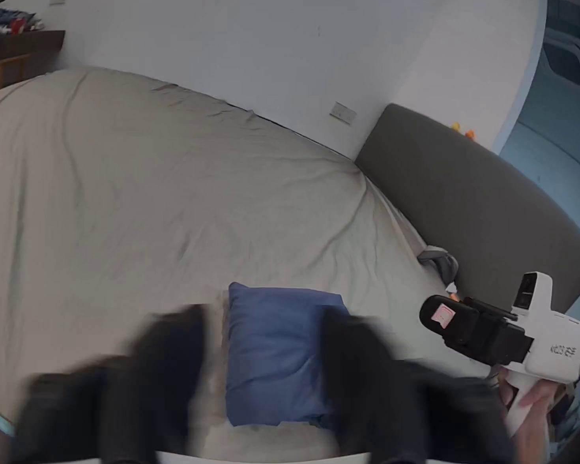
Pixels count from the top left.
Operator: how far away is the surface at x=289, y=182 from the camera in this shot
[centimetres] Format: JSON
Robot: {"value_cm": 67.4}
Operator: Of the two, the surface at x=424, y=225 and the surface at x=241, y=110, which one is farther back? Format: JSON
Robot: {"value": "surface at x=241, y=110"}
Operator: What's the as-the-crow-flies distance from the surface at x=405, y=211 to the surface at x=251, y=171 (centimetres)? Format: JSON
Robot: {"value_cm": 79.2}
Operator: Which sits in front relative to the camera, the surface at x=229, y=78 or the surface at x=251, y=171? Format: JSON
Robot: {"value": "surface at x=251, y=171"}
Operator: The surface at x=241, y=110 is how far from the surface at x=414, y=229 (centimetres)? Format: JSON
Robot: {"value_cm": 110.6}
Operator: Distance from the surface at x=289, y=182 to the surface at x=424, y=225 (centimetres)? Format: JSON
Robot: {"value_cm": 65.7}
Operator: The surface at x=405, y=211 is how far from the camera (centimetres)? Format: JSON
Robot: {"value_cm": 101.7}
